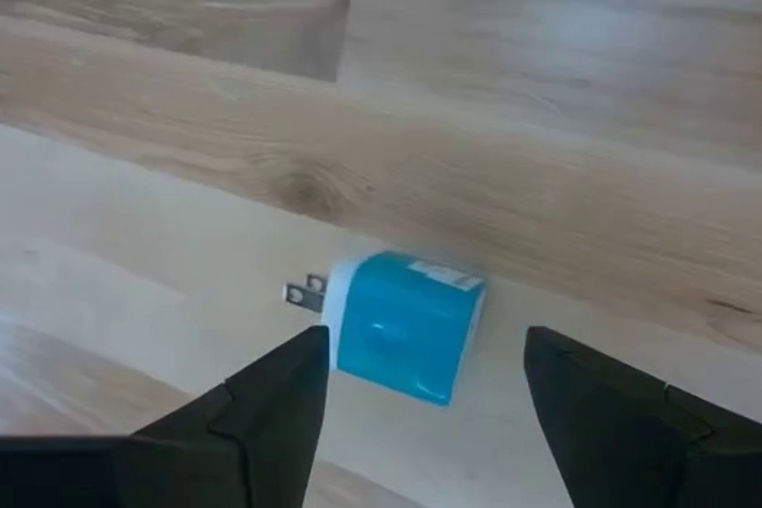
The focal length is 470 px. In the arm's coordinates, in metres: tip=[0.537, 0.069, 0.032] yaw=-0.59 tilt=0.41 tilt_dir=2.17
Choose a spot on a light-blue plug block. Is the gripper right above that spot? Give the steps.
Light-blue plug block: at (404, 323)
Where the gripper would land: (440, 326)
Gap right in the picture ≈ -0.009 m
Gap up in the picture ≈ 0.000 m
Picture right, in the arm's axes = (cos(yaw), sin(yaw)) = (cos(-0.59), sin(-0.59)) = (0.831, -0.556)
Picture up, in the arm's axes = (-sin(yaw), cos(yaw)) = (0.556, 0.831)
Move = gap right · picture right + gap up · picture up = -0.009 · (0.831, -0.556) + 0.000 · (0.556, 0.831) = (-0.007, 0.005) m
Goal = tip + move = (0.537, 0.069) + (-0.007, 0.005) = (0.530, 0.074) m
Distance to move = √((-0.007)² + 0.005²) = 0.009 m
Lined up (within 0.02 m)? 0.009 < 0.02, so yes
